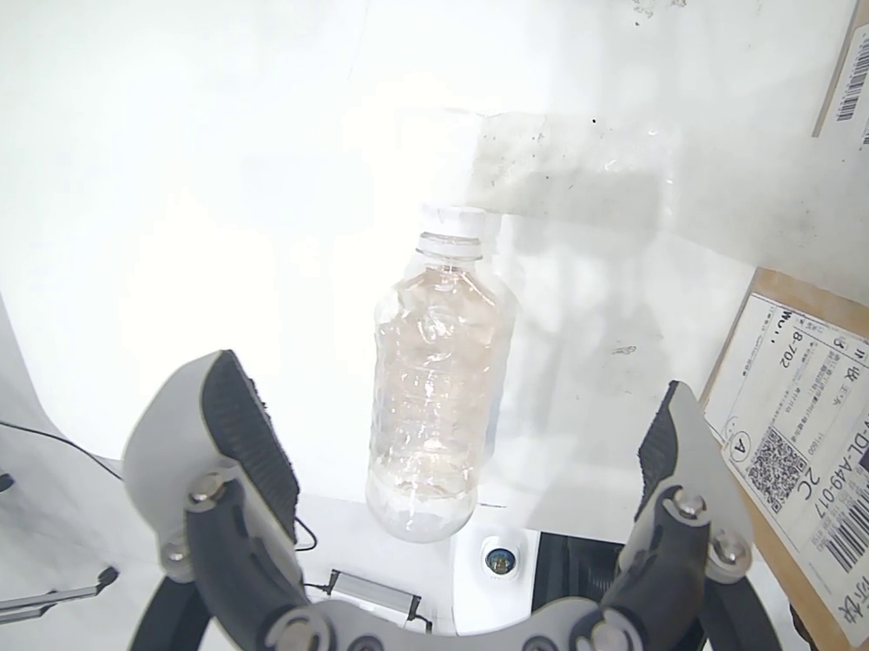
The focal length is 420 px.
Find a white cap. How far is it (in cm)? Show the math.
Pixel: (461, 221)
Edge pixels: (420, 218), (484, 224)
Apparent span = sqrt((484 - 420)^2 + (224 - 218)^2) = 64 px
Real span: about 2.8 cm
Distance = focal length * real span / apparent span = 420 * 2.8 / 64 = 18.4 cm
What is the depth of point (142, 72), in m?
0.205
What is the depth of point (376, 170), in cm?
21.3
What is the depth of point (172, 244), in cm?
24.4
